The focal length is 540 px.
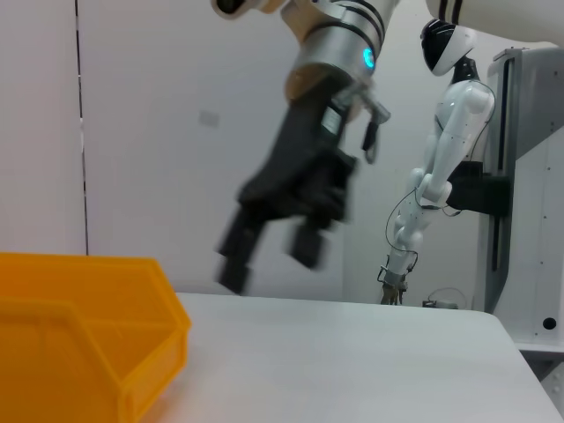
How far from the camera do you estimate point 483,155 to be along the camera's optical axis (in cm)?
200.8

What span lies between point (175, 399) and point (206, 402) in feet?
0.092

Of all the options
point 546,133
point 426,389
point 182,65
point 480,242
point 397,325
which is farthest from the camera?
point 480,242

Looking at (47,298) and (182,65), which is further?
(182,65)

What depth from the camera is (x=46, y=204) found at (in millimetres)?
745

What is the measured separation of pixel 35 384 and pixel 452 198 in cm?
185.8

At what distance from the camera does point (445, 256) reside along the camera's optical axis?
7.624 feet

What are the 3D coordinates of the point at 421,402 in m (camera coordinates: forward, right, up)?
(0.474, 0.127, -0.165)

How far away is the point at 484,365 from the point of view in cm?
55.1

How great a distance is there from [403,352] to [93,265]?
1.093 feet

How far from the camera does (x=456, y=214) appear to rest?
89.07 inches

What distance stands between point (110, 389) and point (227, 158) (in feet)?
1.593

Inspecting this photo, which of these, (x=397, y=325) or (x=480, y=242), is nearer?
(x=397, y=325)

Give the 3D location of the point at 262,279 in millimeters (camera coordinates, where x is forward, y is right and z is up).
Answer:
(817, -22, -101)

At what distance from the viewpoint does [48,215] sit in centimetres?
75.0

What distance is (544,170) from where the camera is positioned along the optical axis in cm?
181.8

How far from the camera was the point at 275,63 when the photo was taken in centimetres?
77.8

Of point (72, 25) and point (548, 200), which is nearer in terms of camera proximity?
point (72, 25)

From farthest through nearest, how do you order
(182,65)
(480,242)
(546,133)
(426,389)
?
(480,242) → (546,133) → (182,65) → (426,389)

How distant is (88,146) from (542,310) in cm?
167.0

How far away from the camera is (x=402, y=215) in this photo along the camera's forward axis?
6.473 feet

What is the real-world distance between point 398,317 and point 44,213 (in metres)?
0.495

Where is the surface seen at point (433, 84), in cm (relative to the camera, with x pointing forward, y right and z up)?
(221.8, 64.3, 53.2)
